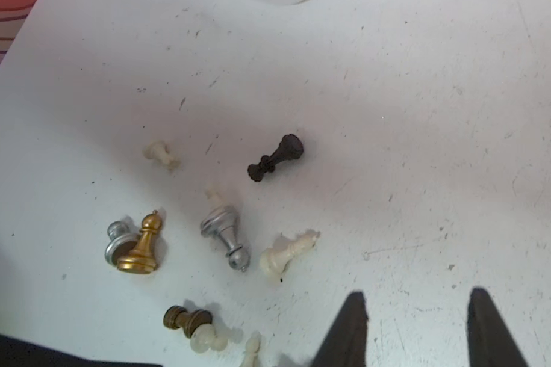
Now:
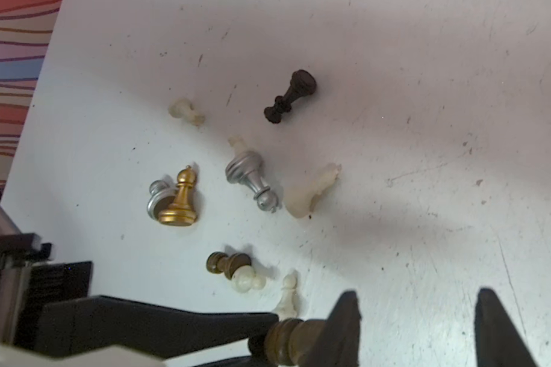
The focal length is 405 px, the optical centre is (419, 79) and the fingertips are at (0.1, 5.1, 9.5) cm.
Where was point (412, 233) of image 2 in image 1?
[383, 309]
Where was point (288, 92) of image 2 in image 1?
[275, 153]
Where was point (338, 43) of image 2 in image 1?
[329, 113]
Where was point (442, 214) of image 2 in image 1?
[414, 293]
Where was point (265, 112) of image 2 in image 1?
[249, 169]
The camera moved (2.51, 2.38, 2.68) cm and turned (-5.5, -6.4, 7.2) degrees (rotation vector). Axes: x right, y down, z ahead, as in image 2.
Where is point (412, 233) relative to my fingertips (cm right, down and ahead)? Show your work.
Match in image 1: (383, 309)
Lens distortion: small
With the camera's turn undone = (383, 309) rotated by (5.5, 6.4, -7.2) degrees = (454, 260)
Parallax in x = 454 − 412 = 42 px
Pixels from centre = 454 − 419 = 35 px
Depth = (focal length × move right − pixels from centre × move ahead) ÷ parallax = (405 × 2.51 − 35 × 2.68) ÷ 42 = (1016.55 − 93.8) ÷ 42 = 922.75 ÷ 42 = 22.0 cm
Right of the camera ≈ -0.4 cm
Down from the camera ≈ 7.8 cm
Offset = (right, down, depth) − fingertips = (-0.4, 7.8, 22.0) − (0.1, 5.1, 9.5) = (-0.5, 2.7, 12.5) cm
Is that point where the fingertips would close? no
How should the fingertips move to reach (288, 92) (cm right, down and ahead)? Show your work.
Match in image 1: (275, 153)
Lens distortion: small
With the camera's turn undone = (275, 153) rotated by (5.5, 6.4, -7.2) degrees = (333, 126)
Parallax in x = 333 − 288 = 45 px
Pixels from centre = 333 − 419 = -86 px
Depth = (focal length × move right − pixels from centre × move ahead) ÷ parallax = (405 × 2.51 − (-86) × 2.68) ÷ 45 = (1016.55 − (-230.48)) ÷ 45 = 1247.03 ÷ 45 = 27.7 cm
Right of the camera = (x − centre x) × depth ÷ focal length = (288 − 419) × 27.7 ÷ 405 = -9.0 cm
Down from the camera = (y − centre y) × depth ÷ focal length = (92 − 79) × 27.7 ÷ 405 = 0.9 cm
Offset = (right, down, depth) − fingertips = (-9.0, 0.9, 27.7) − (0.1, 5.1, 9.5) = (-9.1, -4.2, 18.2) cm
Is that point where the fingertips would close? no
